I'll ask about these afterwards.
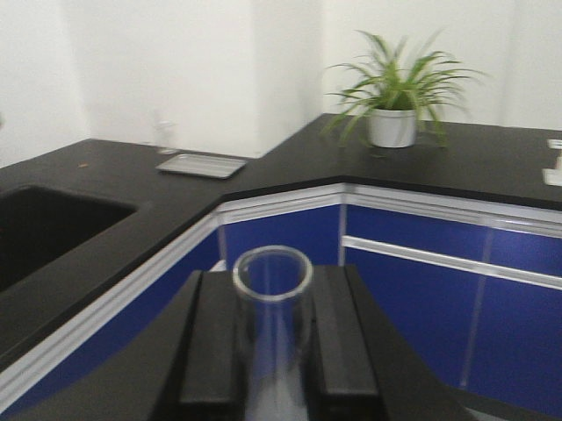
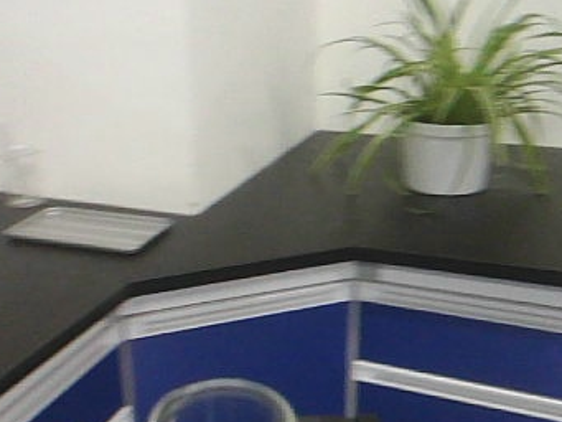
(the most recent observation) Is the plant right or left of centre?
right
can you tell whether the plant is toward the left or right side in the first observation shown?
right
